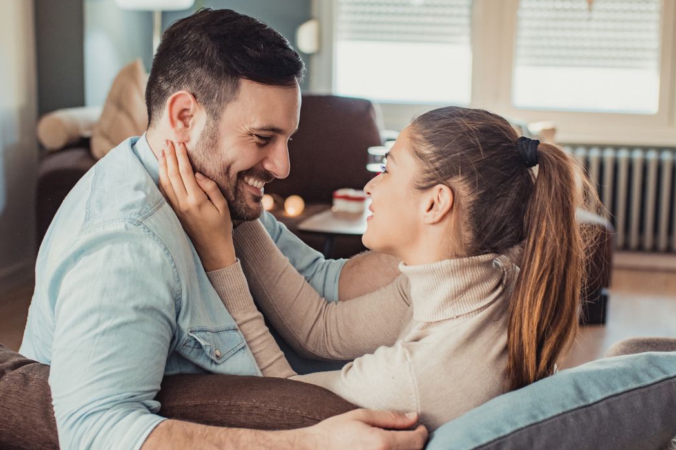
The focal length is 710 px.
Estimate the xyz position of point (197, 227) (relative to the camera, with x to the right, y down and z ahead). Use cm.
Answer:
(-20, 0, 102)

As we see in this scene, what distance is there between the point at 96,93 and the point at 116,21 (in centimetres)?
40

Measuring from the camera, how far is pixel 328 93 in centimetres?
432

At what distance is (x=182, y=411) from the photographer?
0.85m

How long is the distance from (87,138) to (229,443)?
262 cm

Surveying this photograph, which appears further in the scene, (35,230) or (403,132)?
(35,230)

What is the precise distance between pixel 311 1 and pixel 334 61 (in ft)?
1.23

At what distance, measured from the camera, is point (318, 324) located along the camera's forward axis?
122cm

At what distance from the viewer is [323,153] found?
10.9 ft

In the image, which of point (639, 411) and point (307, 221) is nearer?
point (639, 411)

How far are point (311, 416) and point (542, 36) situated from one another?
3.67 m

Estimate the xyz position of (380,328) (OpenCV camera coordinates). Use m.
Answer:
(0.07, 0.17, 1.18)

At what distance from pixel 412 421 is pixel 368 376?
9 cm

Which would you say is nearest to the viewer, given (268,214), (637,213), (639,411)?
(639,411)

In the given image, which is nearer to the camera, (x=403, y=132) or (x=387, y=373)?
(x=387, y=373)

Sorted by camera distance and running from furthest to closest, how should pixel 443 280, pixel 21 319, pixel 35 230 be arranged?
pixel 35 230, pixel 21 319, pixel 443 280

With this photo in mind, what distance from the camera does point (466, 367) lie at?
0.89 meters

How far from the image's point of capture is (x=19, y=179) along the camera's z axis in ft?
9.28

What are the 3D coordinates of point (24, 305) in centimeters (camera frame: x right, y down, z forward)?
(-103, 26, 233)

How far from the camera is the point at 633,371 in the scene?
2.64 ft

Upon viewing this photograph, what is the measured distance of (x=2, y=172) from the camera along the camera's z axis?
2757mm

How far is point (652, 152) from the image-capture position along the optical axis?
389 cm

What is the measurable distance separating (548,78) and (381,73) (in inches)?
38.4
